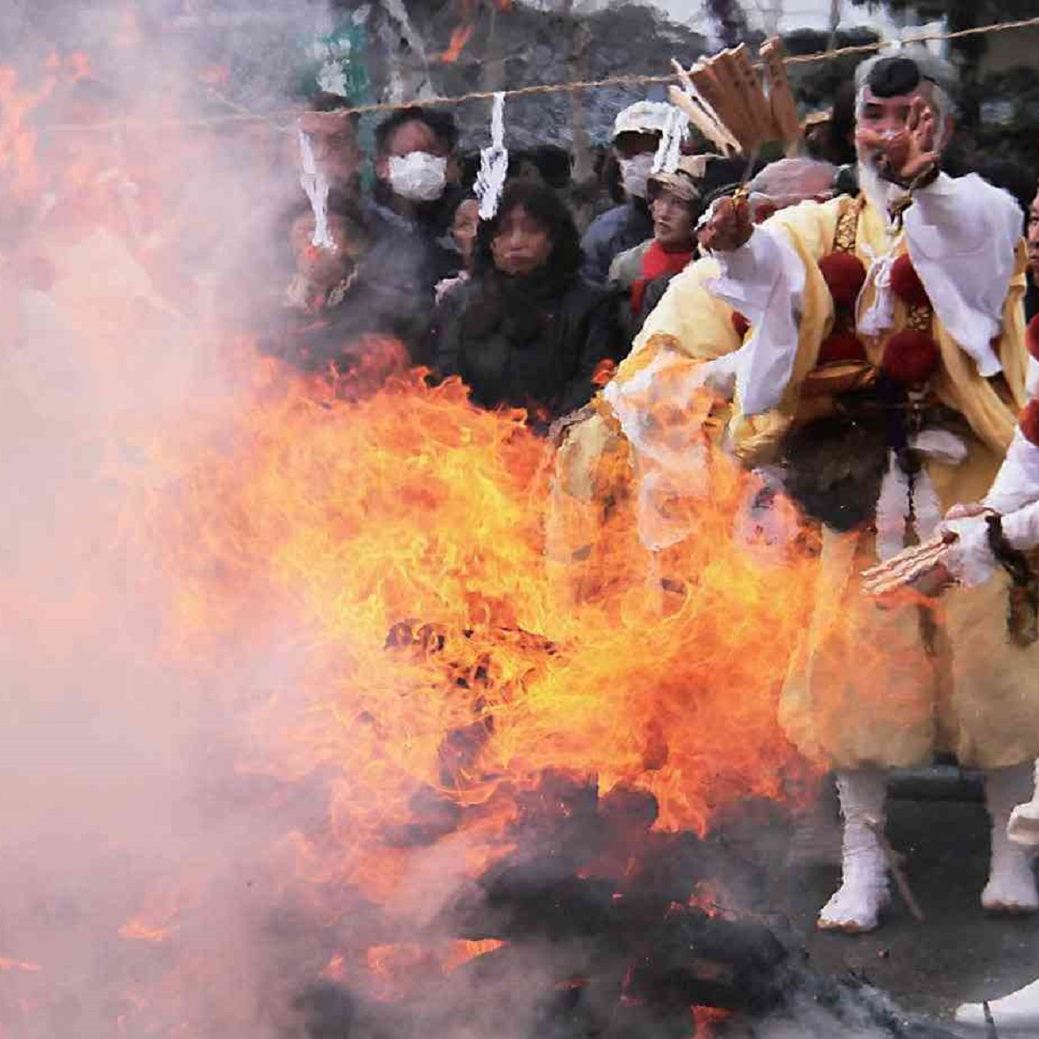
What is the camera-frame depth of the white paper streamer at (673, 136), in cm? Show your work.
Edge pixels: (678, 107), (657, 175)
Real size across the view ≈ 30.7 cm
Size in pixels = √((678 - 657)² + (175 - 107)²) = 71 px
Focal length ≈ 1910 px
Depth = focal length × real size / size in pixels = 1910 × 30.7 / 71 = 825.9 cm
